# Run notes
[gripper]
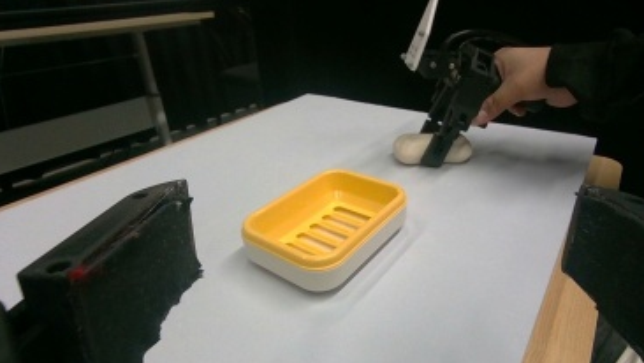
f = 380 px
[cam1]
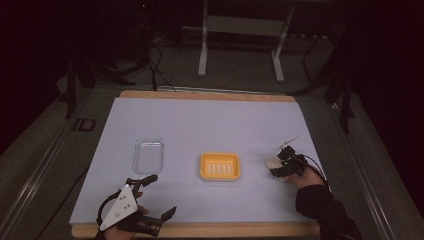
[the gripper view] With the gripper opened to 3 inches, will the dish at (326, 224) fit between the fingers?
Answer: nope
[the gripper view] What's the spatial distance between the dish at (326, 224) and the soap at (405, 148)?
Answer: about 6.5 inches
